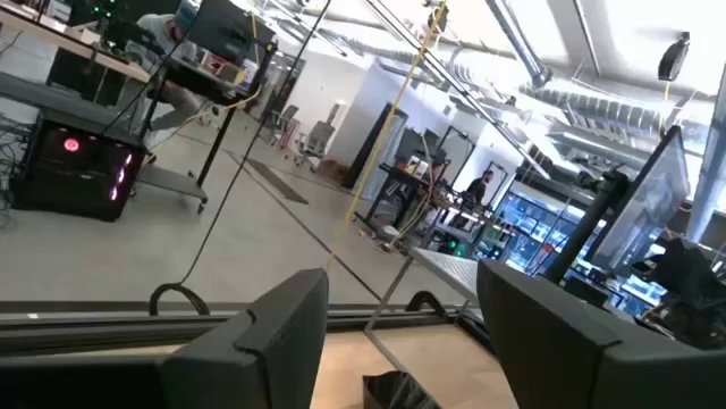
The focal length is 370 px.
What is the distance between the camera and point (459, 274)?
Approximately 0.52 metres.
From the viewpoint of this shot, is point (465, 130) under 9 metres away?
yep
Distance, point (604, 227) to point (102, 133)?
That's roughly 2.24 metres.
